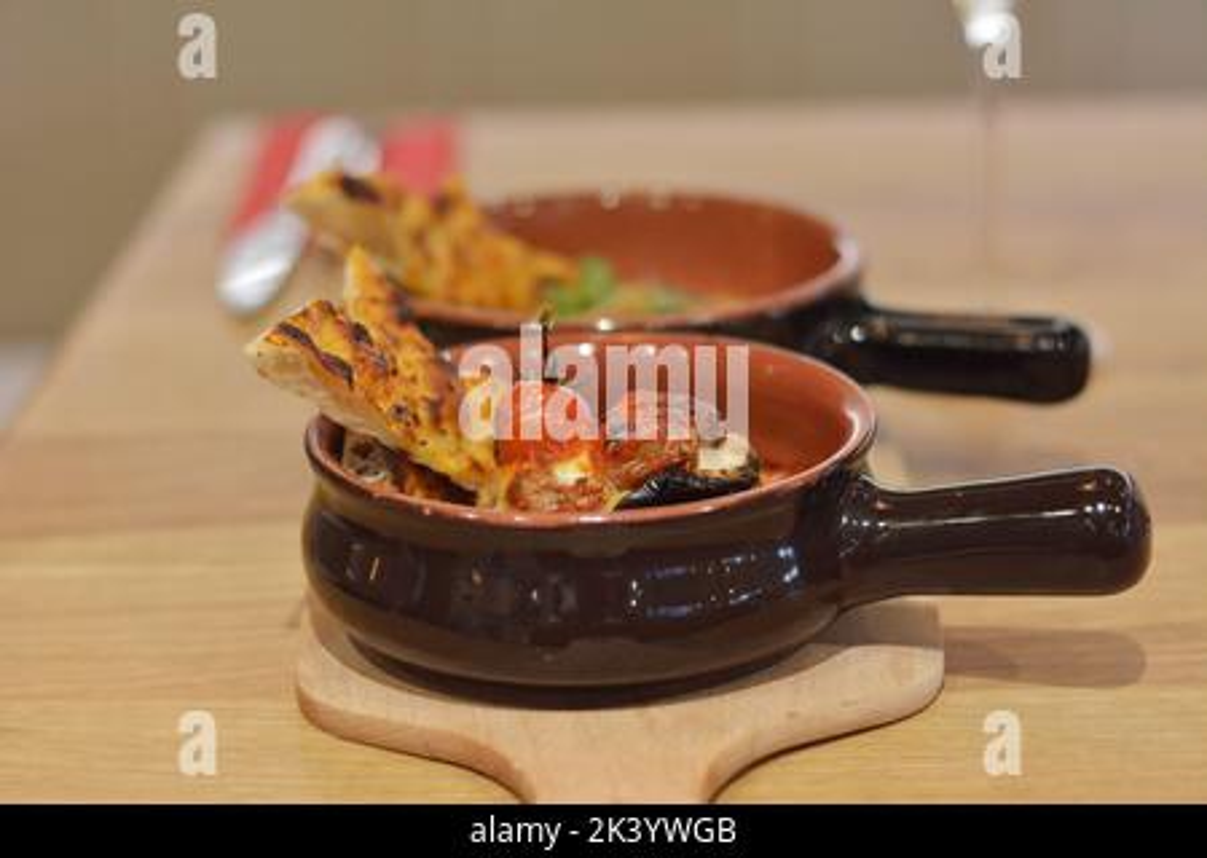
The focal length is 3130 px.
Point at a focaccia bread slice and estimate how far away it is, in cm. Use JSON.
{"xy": [430, 239], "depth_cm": 104.7}
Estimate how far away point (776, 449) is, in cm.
91.2
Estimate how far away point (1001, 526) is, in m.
0.824
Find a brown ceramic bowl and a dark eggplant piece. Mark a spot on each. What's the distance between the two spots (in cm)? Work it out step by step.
Brown ceramic bowl: pixel (698, 550), depth ≈ 80.8 cm
Dark eggplant piece: pixel (701, 475), depth ≈ 83.1 cm
Gap across the image ≈ 1.9 cm
Depth gap = 83.1 - 80.8 = 2.3 cm
Total distance = √(gap across the image² + depth gap²) = √(1.9² + 2.3²) = 3.0 cm
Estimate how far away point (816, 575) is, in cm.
82.6
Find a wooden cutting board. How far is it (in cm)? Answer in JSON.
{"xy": [639, 736], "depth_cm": 80.6}
